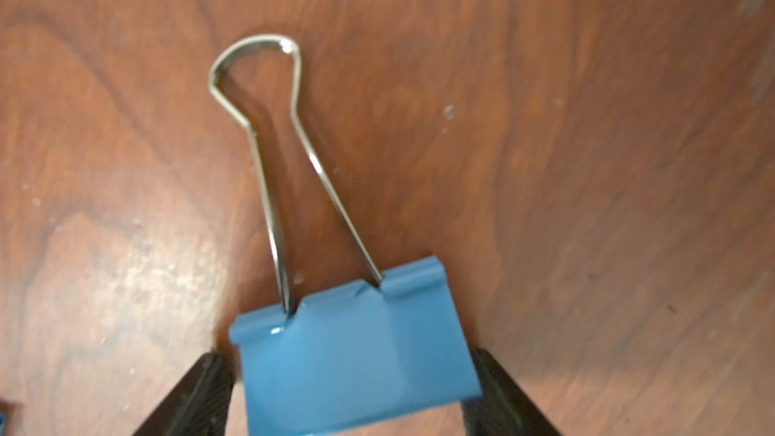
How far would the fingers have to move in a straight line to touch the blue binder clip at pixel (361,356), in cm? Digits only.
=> 2.0
